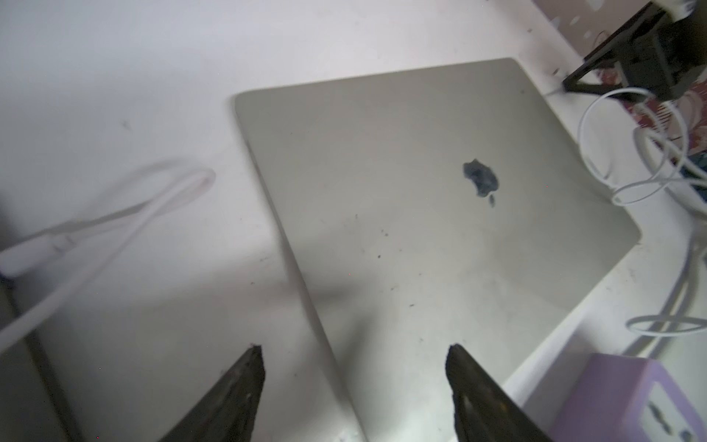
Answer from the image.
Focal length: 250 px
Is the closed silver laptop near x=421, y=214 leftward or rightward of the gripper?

Right.

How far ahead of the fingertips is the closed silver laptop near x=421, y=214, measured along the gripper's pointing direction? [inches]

Around 3.2 inches.

